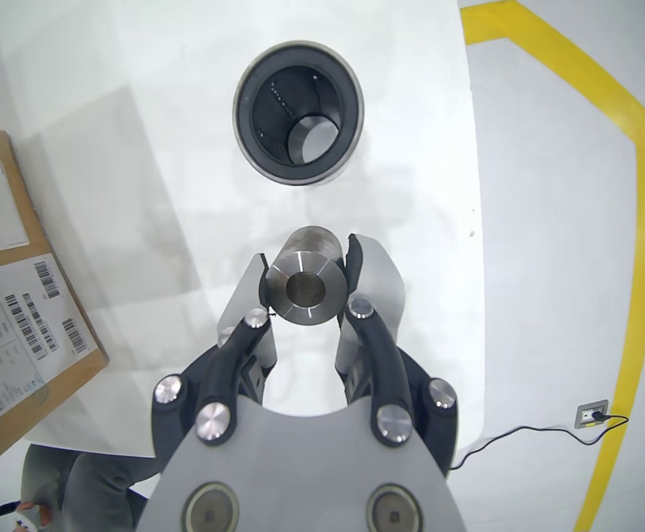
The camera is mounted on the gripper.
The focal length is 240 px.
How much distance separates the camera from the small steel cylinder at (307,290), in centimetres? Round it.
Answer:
11 centimetres.
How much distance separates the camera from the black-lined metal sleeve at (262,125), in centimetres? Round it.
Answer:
11 centimetres.
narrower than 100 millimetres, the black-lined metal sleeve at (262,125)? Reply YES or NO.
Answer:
YES.
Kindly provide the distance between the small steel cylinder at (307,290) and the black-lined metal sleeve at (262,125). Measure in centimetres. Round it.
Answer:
8 centimetres.
